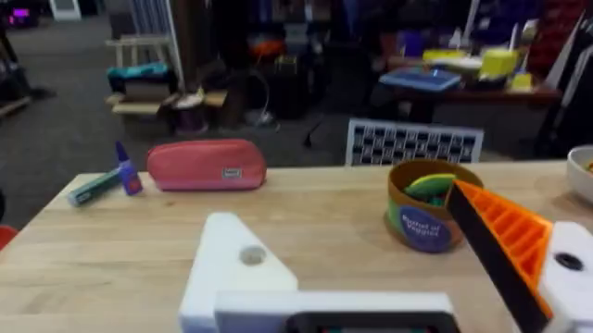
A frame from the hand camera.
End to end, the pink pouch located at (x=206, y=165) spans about 24 cm.
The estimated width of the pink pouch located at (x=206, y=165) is 10 cm.
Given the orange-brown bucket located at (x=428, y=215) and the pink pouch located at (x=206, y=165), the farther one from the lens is the pink pouch.
